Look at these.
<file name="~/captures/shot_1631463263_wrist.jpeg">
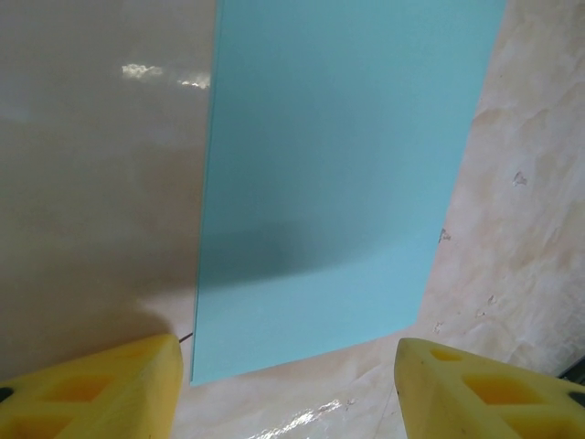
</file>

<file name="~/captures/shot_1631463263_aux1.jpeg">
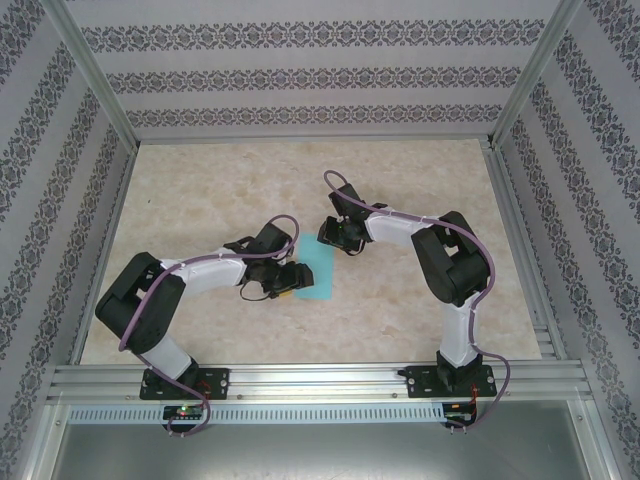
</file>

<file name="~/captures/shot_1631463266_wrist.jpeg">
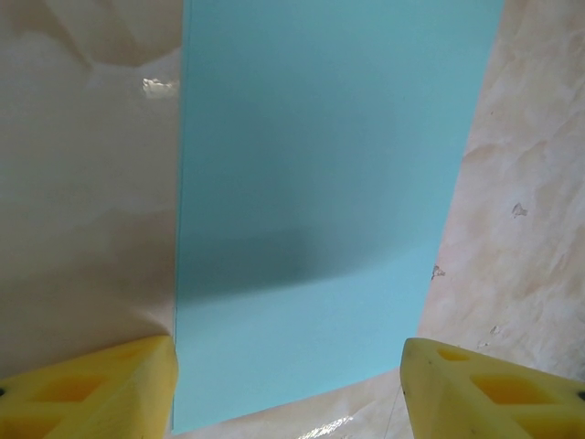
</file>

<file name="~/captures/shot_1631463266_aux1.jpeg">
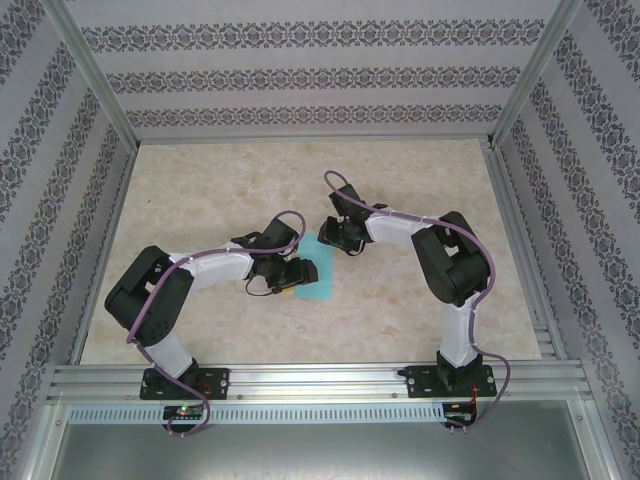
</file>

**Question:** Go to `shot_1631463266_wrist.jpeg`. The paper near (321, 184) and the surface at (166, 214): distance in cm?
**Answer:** 4.2 centimeters

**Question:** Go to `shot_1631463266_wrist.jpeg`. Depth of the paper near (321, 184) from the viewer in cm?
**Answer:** 9.9 centimeters

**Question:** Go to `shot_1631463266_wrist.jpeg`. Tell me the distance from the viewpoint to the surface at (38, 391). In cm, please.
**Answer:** 6.4 centimeters

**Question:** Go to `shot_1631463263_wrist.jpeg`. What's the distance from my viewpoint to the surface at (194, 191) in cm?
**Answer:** 8.3 centimeters

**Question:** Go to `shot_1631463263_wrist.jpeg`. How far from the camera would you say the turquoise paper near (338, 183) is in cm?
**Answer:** 10.6 centimeters

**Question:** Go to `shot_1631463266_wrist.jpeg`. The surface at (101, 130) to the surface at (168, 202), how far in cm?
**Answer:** 2.0 centimeters

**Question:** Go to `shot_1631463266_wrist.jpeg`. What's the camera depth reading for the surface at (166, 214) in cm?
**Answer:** 8.1 centimeters

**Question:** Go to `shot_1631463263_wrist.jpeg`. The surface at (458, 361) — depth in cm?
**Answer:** 7.5 centimeters

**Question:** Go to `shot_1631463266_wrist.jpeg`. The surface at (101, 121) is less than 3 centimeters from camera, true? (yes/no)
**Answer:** No

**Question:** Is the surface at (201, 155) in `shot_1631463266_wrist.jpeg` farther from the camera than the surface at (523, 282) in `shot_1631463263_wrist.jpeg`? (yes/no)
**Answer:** No

